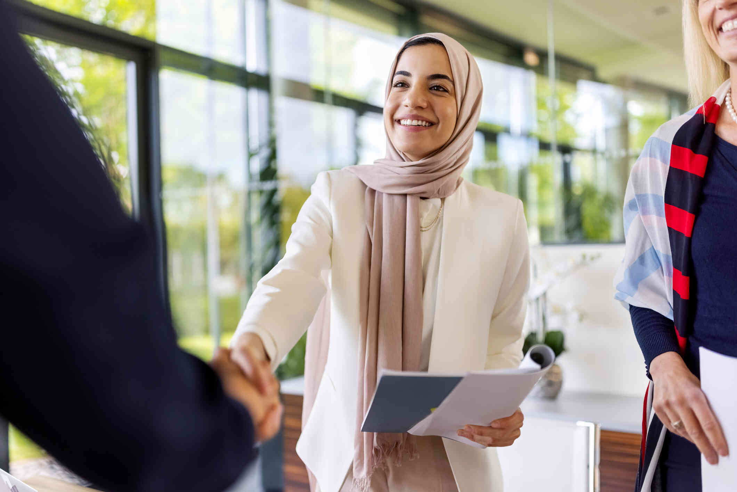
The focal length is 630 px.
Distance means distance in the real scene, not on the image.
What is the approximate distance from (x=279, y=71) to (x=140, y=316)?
4.13 meters

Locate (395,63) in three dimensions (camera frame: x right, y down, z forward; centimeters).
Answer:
(7, -45, 155)

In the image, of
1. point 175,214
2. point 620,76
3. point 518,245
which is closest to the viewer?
point 518,245

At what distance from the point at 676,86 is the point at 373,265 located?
2.50m

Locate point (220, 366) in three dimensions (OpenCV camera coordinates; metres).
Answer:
(-0.18, 0.15, 0.77)

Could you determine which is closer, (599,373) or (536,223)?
(599,373)

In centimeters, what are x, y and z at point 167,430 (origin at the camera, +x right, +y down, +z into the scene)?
(-13, 12, 40)

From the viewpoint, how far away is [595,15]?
139 inches

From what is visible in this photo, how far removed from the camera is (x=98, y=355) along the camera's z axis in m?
0.37

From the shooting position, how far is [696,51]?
4.45 feet

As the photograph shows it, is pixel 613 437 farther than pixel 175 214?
No

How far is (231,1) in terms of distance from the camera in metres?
4.20

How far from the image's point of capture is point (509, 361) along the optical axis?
1451 millimetres

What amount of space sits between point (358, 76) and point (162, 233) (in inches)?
155

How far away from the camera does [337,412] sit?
137 centimetres

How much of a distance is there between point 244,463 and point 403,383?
0.46 meters

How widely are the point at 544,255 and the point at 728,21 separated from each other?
1.59 meters

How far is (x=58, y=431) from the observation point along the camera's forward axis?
0.37 meters

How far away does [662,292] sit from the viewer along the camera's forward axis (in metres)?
1.25

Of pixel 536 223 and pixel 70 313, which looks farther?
pixel 536 223

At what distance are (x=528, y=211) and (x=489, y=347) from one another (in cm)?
236

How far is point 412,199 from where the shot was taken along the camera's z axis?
4.80 ft

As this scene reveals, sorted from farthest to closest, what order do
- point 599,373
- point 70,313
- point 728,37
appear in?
point 599,373 > point 728,37 > point 70,313
